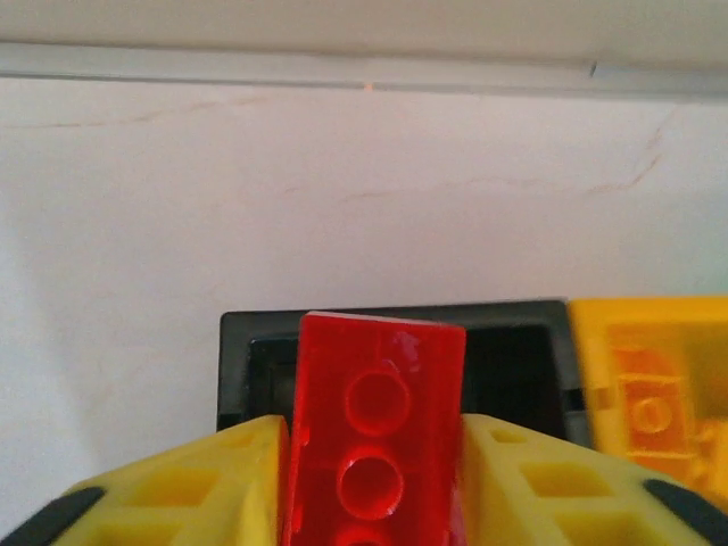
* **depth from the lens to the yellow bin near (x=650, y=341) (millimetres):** 180
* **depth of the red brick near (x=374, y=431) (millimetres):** 82
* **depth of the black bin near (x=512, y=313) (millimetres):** 153
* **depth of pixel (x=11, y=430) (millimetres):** 194
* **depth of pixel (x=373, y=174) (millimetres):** 251
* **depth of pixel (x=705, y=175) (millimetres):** 277
